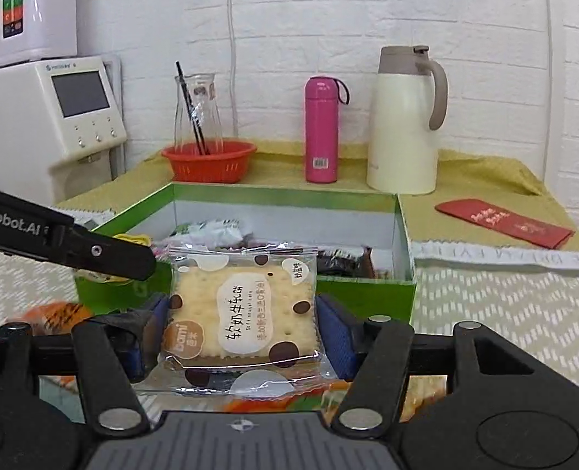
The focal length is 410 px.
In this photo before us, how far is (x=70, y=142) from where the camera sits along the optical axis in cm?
72.9

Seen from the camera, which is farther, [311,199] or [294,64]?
[294,64]

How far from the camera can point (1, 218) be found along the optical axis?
4.35 inches

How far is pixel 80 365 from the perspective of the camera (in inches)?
2.78

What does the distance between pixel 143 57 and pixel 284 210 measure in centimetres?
62.5

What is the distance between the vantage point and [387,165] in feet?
2.305

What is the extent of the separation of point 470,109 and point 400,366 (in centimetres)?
78.5

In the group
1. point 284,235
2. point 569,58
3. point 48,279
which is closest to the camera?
point 48,279

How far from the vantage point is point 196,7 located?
0.779 metres

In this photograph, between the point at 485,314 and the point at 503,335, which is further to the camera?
the point at 485,314

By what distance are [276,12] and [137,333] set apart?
2.647 ft

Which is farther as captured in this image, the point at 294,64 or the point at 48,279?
the point at 294,64

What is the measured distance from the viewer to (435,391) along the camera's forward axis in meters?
0.233

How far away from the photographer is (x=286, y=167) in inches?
33.01

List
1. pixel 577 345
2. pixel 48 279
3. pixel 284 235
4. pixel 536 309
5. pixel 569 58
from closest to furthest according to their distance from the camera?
pixel 577 345 < pixel 536 309 < pixel 48 279 < pixel 284 235 < pixel 569 58

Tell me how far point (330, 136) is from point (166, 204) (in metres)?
0.377

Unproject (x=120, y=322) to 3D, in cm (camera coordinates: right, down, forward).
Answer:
(-4.5, 2.5, 10.3)

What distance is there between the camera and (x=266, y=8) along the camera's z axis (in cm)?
75.1

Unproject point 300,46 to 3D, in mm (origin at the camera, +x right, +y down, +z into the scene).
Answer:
(29, -377, 766)

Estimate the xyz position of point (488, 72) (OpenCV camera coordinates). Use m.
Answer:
(0.400, -0.307, 0.695)

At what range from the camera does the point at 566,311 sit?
32.6cm

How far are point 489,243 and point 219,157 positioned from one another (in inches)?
18.27
